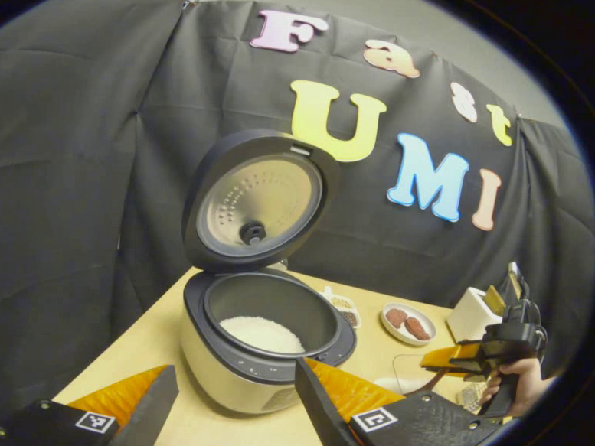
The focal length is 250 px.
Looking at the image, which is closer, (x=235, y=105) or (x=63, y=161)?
(x=63, y=161)

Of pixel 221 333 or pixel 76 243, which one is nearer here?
pixel 221 333

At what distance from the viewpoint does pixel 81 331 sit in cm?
51.2

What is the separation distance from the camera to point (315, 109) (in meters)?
0.783

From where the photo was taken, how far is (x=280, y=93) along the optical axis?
0.760 metres

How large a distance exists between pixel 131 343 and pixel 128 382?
0.362m

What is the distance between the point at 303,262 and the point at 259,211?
0.533 metres

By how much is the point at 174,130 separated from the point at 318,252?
71.4 cm

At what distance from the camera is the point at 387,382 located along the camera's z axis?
406mm

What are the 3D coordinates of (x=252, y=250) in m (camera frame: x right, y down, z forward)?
(-0.077, 0.053, 0.410)

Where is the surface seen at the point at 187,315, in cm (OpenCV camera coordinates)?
(-14.9, 14.7, 29.2)

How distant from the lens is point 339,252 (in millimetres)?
881

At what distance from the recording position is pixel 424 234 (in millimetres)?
904

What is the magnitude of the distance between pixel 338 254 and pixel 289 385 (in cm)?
68.4

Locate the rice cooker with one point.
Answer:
[242,369]

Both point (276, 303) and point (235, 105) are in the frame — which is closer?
point (276, 303)

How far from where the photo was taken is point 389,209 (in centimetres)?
86.6

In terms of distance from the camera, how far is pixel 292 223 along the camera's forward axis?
43.3cm
